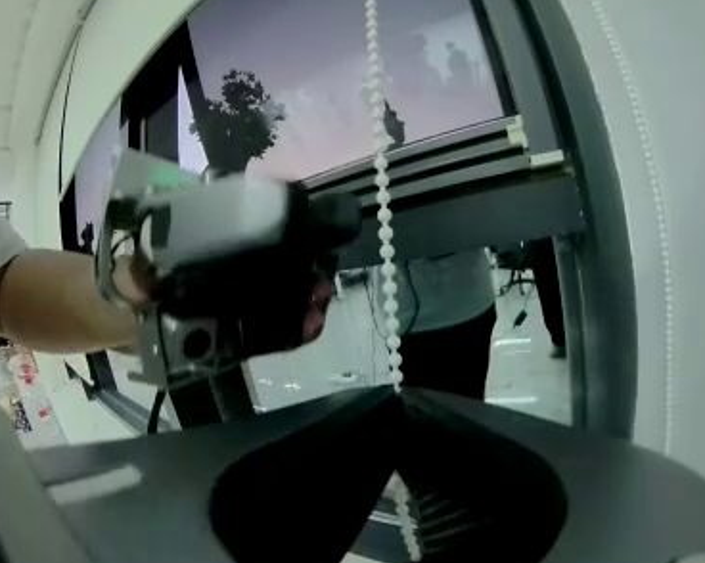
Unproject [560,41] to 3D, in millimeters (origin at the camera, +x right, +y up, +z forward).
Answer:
(184, 219, 169)

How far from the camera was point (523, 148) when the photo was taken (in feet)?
0.782

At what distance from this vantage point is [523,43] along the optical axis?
0.205 m

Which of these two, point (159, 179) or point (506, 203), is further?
point (506, 203)

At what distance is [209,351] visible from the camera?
163 mm

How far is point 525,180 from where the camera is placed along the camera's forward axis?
0.252m

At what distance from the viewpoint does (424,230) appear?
319mm

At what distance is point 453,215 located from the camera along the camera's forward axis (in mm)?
299

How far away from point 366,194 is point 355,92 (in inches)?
6.50

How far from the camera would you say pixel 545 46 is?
18.3cm

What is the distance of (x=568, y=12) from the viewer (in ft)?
0.505

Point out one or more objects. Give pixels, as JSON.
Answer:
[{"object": "bead chain", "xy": [376, 54]}]

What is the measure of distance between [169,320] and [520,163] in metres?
0.310

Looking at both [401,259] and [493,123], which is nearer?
[493,123]

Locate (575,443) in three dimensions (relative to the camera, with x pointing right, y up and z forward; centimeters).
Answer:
(4.9, -3.9, 5.1)

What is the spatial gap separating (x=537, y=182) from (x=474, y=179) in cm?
6.7

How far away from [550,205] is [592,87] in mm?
123

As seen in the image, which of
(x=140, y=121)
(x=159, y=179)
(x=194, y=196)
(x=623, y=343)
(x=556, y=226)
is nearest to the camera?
(x=194, y=196)
